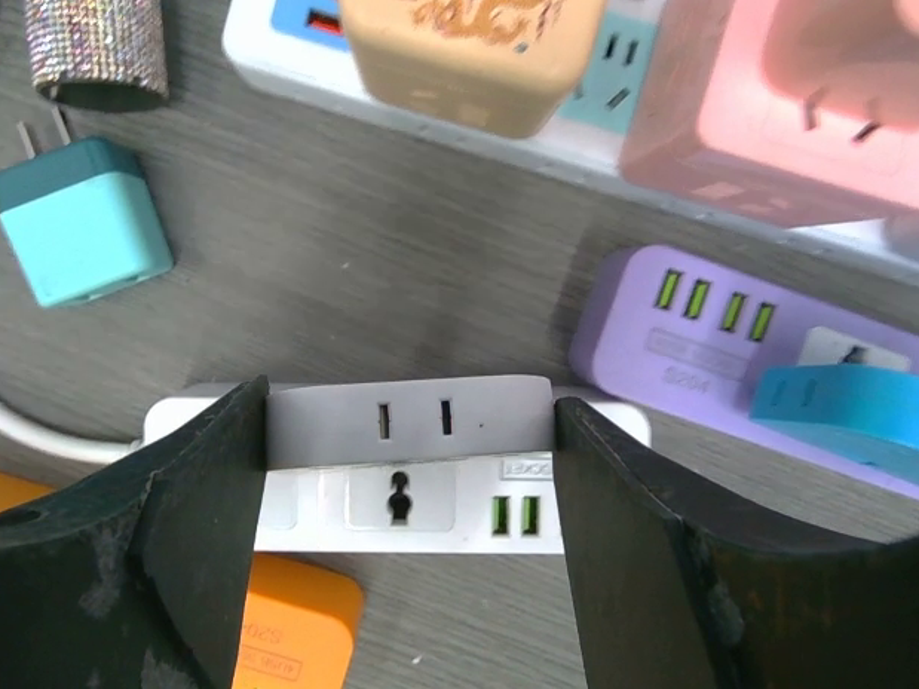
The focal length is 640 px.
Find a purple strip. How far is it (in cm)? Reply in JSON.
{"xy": [744, 340], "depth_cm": 19.7}
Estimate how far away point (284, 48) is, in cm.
19.2
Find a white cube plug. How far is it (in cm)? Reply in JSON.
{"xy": [410, 419], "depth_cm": 13.1}
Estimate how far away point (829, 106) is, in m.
0.133
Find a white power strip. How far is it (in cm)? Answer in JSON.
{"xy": [417, 505], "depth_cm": 20.1}
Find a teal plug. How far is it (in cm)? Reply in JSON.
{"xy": [80, 239], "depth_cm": 19.9}
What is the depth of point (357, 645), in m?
0.235
